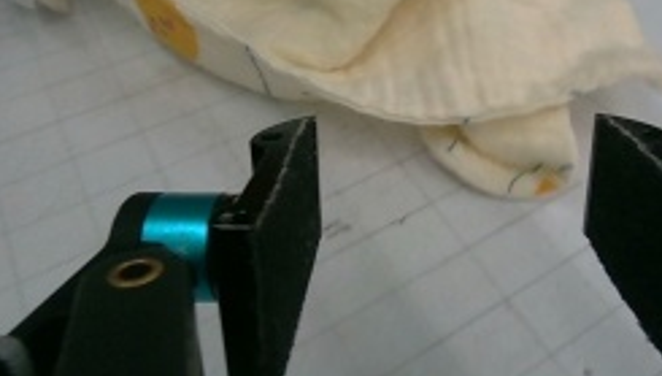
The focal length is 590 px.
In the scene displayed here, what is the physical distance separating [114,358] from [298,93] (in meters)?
0.162

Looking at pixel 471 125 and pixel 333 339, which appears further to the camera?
pixel 471 125

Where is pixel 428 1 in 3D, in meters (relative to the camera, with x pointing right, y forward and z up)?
(0.033, 0.195, 0.064)

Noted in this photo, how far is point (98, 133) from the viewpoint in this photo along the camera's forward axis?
0.216 meters

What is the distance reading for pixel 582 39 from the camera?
189mm

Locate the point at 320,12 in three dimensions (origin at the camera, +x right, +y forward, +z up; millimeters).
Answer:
(-4, 202, 61)

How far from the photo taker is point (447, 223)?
18.6 cm

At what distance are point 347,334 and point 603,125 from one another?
95mm

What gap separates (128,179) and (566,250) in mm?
144

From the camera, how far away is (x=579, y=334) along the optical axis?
162 millimetres

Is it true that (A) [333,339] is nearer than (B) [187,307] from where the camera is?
No

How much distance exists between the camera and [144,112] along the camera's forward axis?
22.2cm

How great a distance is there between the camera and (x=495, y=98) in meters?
0.181

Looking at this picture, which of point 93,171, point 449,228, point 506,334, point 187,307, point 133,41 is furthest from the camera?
point 133,41

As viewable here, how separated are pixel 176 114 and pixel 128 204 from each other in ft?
0.459

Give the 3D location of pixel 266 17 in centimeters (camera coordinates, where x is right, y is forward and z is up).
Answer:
(-2.3, 21.0, 6.1)

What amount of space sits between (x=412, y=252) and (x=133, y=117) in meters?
0.113

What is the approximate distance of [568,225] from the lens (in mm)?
182

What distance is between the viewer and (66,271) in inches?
7.28

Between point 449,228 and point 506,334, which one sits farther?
point 449,228

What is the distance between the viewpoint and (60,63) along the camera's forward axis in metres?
0.240

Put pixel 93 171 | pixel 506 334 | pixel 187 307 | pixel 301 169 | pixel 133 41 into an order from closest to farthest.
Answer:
pixel 187 307 < pixel 301 169 < pixel 506 334 < pixel 93 171 < pixel 133 41
